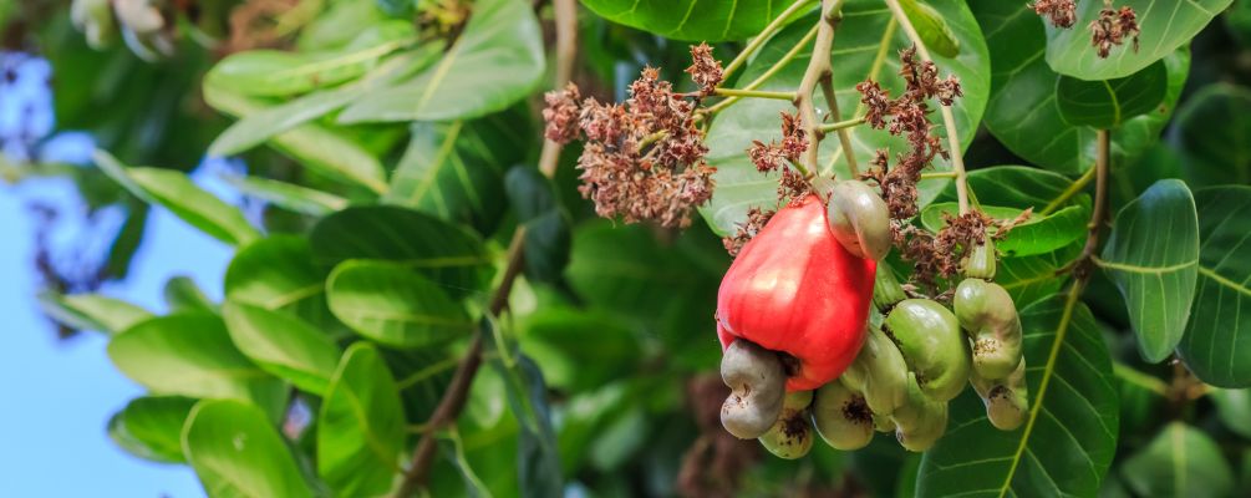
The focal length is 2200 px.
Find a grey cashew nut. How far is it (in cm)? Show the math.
Location: (751, 390)
Opposite edges: (751, 438), (752, 342)
Span in pixels = sqrt((752 - 751)**2 + (438 - 342)**2) = 96 px
Real span ~ 3.1 cm
Depth = focal length * real span / span in pixels = 2200 * 3.1 / 96 = 71.0 cm
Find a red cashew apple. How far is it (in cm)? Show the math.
Location: (797, 295)
Opposite edges: (779, 211), (819, 386)
Span in pixels = sqrt((819 - 779)**2 + (386 - 211)**2) = 180 px
Real span ~ 6.0 cm
Depth = focal length * real span / span in pixels = 2200 * 6.0 / 180 = 73.3 cm
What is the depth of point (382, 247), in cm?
113.4
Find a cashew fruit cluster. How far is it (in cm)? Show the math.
Location: (852, 355)
Opposite edges: (717, 305), (1025, 370)
Span in pixels = sqrt((1025 - 717)**2 + (370 - 305)**2) = 315 px
Real span ~ 10.5 cm
Depth = focal length * real span / span in pixels = 2200 * 10.5 / 315 = 73.3 cm
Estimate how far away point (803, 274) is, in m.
0.727
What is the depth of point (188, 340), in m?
1.144
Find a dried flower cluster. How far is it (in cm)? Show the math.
Location: (641, 146)
Opposite edges: (547, 127), (715, 169)
Span in pixels = sqrt((715 - 547)**2 + (169 - 127)**2) = 173 px
Real span ~ 6.1 cm
Depth = focal length * real span / span in pixels = 2200 * 6.1 / 173 = 77.6 cm
